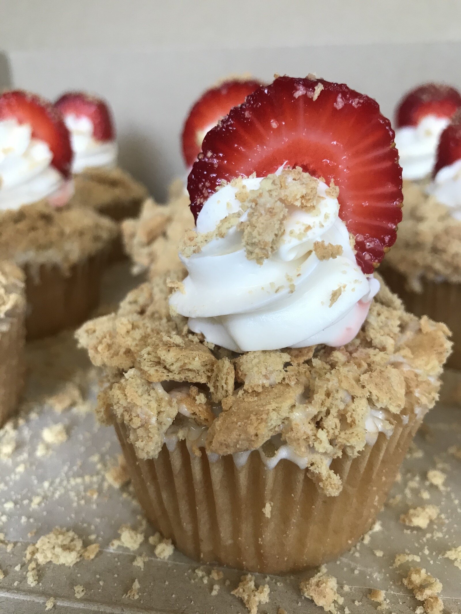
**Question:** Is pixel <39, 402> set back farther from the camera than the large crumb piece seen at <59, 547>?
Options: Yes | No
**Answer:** Yes

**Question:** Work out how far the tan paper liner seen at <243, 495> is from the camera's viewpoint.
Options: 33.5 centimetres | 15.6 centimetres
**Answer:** 15.6 centimetres

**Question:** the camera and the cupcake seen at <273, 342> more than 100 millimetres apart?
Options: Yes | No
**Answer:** Yes

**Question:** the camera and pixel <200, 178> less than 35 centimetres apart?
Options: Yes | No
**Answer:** Yes

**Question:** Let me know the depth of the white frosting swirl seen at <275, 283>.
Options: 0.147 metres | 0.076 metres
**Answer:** 0.147 metres

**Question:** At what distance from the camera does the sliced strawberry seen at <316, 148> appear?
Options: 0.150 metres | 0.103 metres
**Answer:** 0.150 metres

